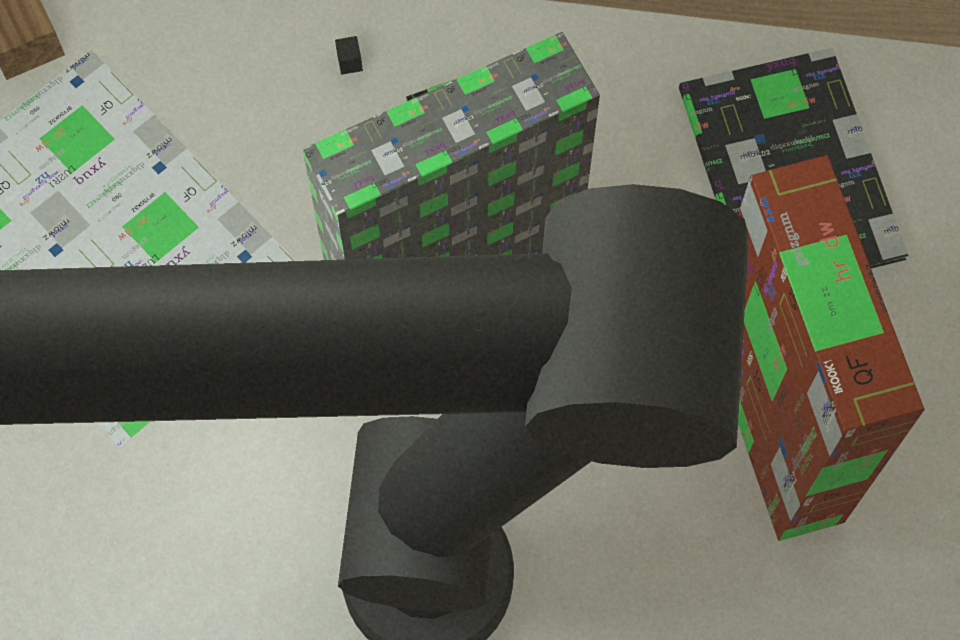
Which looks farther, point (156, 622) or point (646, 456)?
point (156, 622)

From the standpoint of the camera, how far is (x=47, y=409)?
0.944 meters

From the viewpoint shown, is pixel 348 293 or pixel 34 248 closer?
pixel 348 293

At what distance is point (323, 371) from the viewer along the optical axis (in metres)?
0.921

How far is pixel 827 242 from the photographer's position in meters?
1.287

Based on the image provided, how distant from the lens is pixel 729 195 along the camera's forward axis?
1609mm

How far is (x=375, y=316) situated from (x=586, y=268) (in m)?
0.103

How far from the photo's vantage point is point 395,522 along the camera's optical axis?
1254 mm

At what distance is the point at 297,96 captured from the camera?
165.2 centimetres

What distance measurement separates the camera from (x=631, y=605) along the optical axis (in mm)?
1496

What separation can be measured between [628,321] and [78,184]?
844 mm

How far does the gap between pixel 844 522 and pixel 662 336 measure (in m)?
0.676

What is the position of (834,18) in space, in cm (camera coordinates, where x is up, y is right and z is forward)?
(39.3, 46.2, 250.1)

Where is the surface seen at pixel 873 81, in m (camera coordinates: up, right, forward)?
(0.206, 0.340, 1.658)

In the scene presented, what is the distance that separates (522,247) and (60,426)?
0.400m

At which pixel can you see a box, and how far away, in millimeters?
(815,353), 1262 millimeters

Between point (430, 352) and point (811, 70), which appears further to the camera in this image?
point (811, 70)

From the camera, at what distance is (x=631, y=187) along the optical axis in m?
0.917
